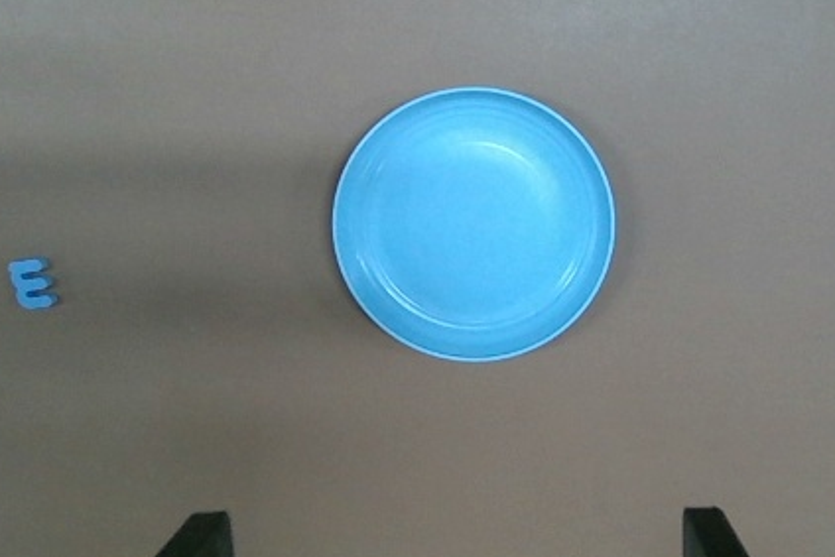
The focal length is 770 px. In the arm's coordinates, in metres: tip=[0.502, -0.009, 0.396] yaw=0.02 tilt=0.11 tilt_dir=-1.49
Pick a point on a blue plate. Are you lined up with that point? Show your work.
Blue plate: pixel (477, 223)
Going straight down, the gripper lands at: (485, 202)
Error right in the picture ≈ -0.006 m
Error up in the picture ≈ -0.016 m
Picture right, in the arm's axes = (cos(yaw), sin(yaw)) = (cos(0.02), sin(0.02)) = (1.000, 0.020)
Picture up, in the arm's axes = (-sin(yaw), cos(yaw)) = (-0.020, 1.000)
Move = error right × picture right + error up × picture up = -0.006 × (1.000, 0.020) + (-0.016) × (-0.020, 1.000) = (-0.006, -0.016) m
New position = tip + move = (0.502, -0.009) + (-0.006, -0.016) = (0.496, -0.025) m
Length of the move = √((-0.006)² + (-0.016)²) = 0.017 m
Lined up (within 0.02 m)? 0.017 < 0.02, so yes
